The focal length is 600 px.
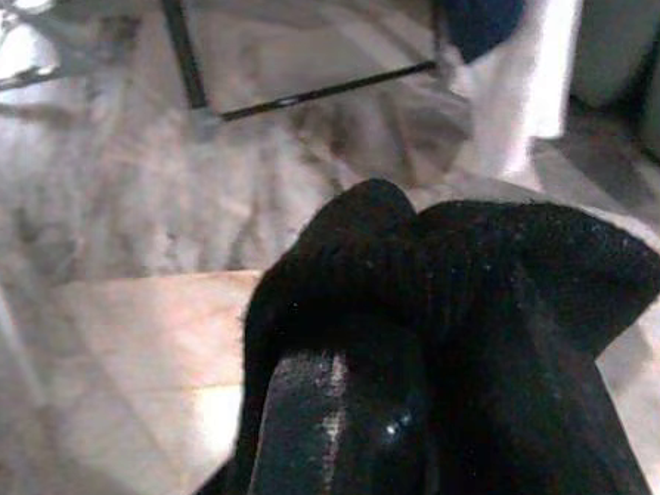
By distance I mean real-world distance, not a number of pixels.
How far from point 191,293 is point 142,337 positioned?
96 millimetres

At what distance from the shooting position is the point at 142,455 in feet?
2.657

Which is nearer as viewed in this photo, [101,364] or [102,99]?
[101,364]

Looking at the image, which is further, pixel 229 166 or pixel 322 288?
pixel 229 166

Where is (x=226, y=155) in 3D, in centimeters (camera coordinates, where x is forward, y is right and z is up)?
(115.0, -19.6, 17.6)

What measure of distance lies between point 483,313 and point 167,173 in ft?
3.645

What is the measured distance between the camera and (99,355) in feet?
2.932

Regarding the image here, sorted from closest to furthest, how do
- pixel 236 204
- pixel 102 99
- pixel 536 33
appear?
pixel 536 33, pixel 236 204, pixel 102 99

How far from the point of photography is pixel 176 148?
116.1cm

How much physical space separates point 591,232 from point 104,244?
40.41 inches

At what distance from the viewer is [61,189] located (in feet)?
3.583

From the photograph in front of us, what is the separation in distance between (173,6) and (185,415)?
676 millimetres

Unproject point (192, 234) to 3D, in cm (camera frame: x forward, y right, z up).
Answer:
(102.8, -23.0, 2.4)

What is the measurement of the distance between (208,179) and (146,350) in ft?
1.145

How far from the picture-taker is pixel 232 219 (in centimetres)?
104.9

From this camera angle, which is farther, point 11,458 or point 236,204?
point 236,204

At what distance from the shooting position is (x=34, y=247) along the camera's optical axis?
101.1 cm

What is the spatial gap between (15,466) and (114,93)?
2.498 feet

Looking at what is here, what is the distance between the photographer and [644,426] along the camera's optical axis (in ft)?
2.682

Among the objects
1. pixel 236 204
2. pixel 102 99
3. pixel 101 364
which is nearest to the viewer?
pixel 101 364

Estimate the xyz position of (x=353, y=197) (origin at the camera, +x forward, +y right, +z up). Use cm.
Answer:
(9.4, 0.4, 0.8)

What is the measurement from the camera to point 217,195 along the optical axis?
1085 millimetres

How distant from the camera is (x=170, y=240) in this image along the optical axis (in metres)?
1.021
